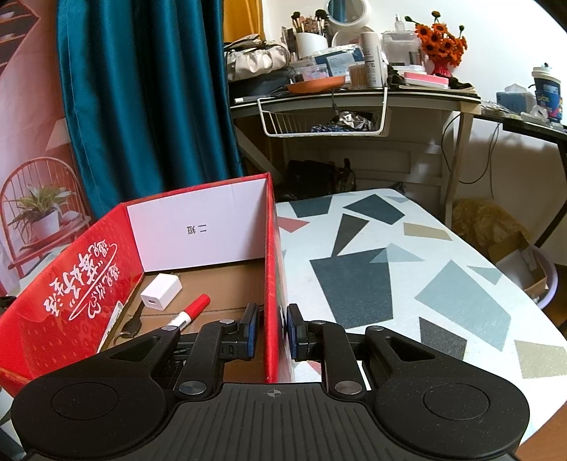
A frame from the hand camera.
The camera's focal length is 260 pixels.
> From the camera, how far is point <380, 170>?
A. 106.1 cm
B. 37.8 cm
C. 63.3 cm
A.
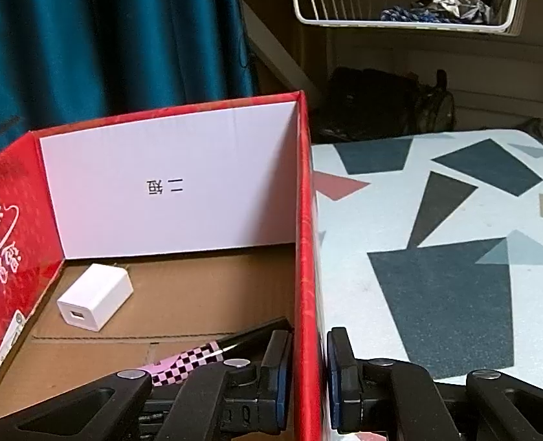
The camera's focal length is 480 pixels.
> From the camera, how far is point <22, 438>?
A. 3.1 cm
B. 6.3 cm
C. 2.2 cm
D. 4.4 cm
B.
